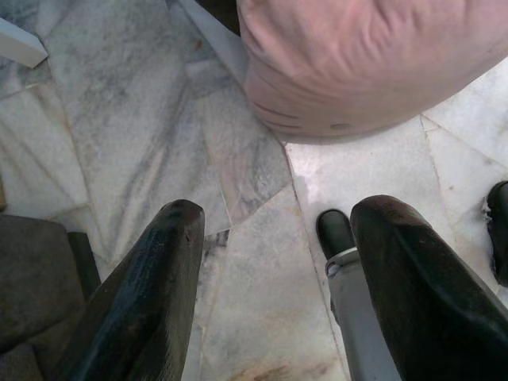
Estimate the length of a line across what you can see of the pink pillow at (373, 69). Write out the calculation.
Physical span ≈ 28.9 cm
Endpoints: (248, 69), (490, 69)
Span in pixels = 490 − 248 = 242 px
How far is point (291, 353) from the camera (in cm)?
64.4
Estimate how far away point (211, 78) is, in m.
0.658
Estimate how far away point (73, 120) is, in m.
0.711
